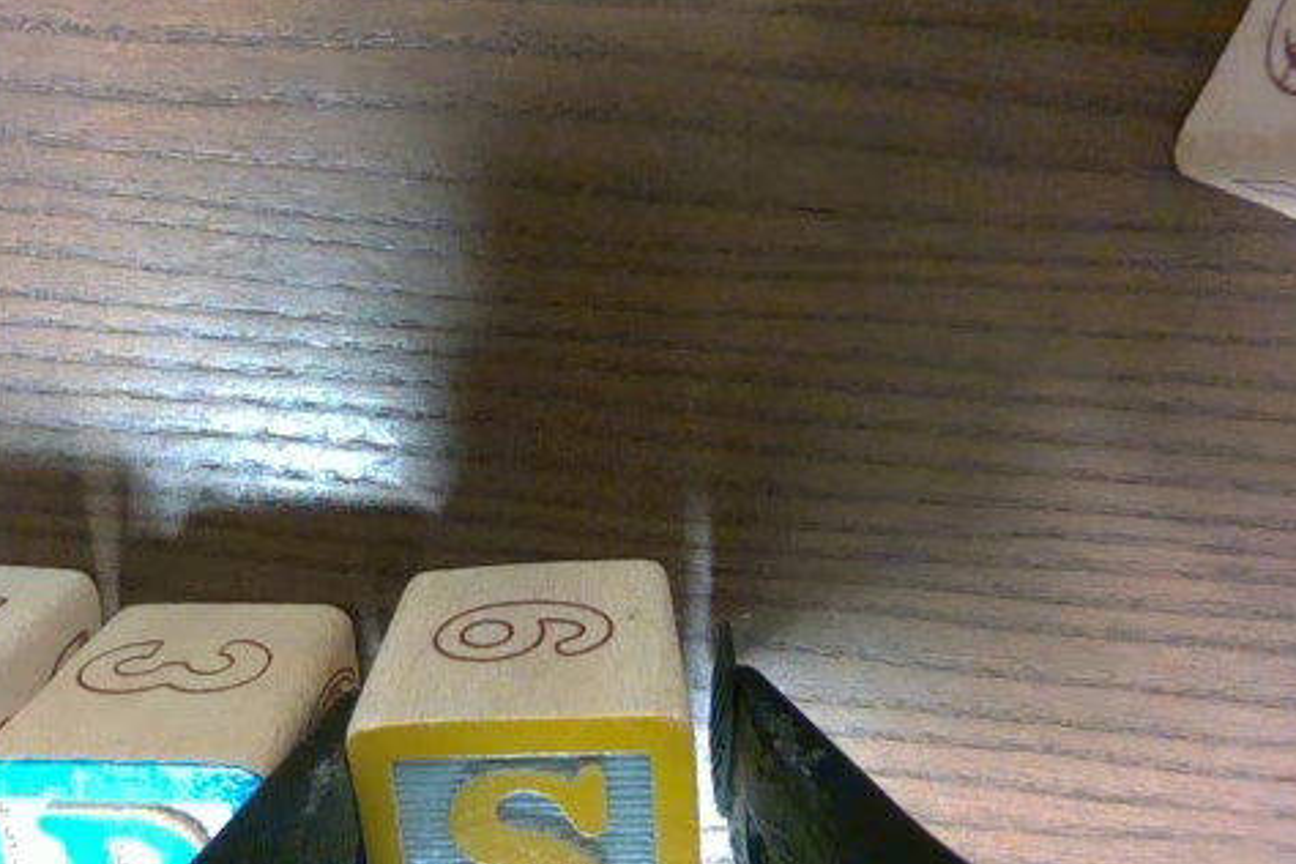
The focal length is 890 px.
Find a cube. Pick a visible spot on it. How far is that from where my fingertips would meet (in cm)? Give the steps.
Where the fingertips would meet: at (525, 759), depth ≈ 9.5 cm
Cube: at (520, 734), depth ≈ 7.6 cm
Ahead = object depth - fingertip depth = 7.6 - 9.5 = -1.9 cm
Right of the fingertips ≈ 0.0 cm
Down from the fingertips ≈ -0.9 cm
Total distance = √(ahead² + right² + down²) = √((-1.9)² + 0.0² + (-0.9)²) = 2.1 cm
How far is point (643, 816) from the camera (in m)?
0.078
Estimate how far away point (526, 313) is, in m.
0.094
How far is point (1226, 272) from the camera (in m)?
0.088
